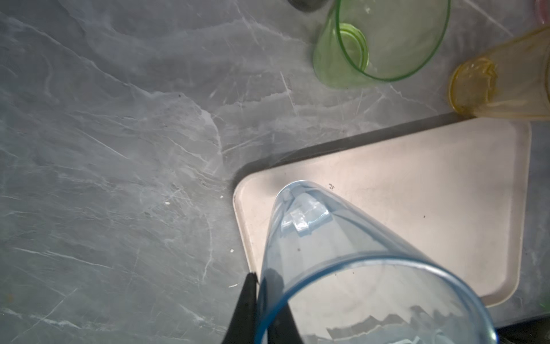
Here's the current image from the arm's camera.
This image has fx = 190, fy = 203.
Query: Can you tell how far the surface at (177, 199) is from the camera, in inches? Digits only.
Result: 9.8
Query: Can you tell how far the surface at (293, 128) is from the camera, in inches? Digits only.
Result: 9.4
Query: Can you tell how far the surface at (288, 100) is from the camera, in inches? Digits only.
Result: 9.1
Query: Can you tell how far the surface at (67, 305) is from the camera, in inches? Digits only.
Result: 10.7
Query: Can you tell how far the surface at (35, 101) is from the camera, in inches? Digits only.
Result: 8.6
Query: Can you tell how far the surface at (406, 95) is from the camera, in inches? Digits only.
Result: 9.4
